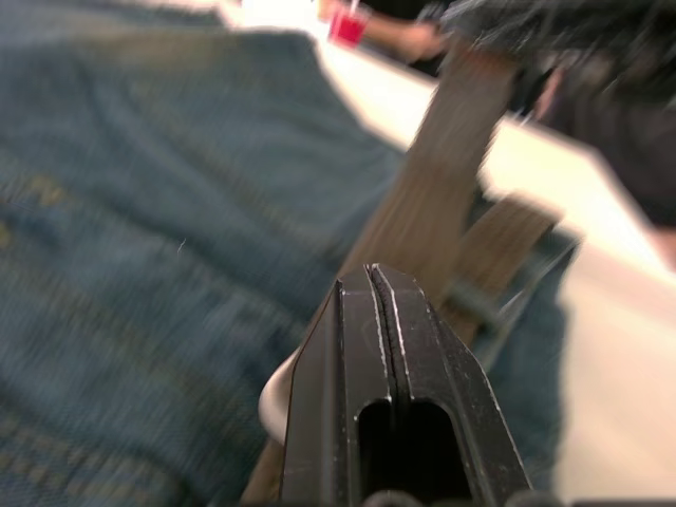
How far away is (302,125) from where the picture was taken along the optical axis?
0.290 metres

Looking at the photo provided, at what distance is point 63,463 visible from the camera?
0.090 m

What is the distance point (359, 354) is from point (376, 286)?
0.019 meters

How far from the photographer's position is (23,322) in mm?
111

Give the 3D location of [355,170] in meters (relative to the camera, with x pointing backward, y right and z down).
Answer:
(-0.266, 0.011, -0.053)

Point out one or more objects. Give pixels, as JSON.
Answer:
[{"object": "strap", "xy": [444, 190]}]

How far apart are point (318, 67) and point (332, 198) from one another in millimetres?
180

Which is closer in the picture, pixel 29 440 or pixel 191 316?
pixel 29 440

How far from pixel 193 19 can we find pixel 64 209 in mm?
315

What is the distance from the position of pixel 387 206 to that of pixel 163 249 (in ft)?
0.263

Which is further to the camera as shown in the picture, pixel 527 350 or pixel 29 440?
pixel 527 350

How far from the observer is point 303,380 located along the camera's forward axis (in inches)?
2.46

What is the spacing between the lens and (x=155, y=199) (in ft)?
0.554

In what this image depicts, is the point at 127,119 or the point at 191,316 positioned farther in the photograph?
the point at 127,119

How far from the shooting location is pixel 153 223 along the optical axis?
0.516 ft

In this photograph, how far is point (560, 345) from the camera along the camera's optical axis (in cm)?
18.3

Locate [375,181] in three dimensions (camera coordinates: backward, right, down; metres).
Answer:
(-0.259, 0.023, -0.045)

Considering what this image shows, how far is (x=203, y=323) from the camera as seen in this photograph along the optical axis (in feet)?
0.422
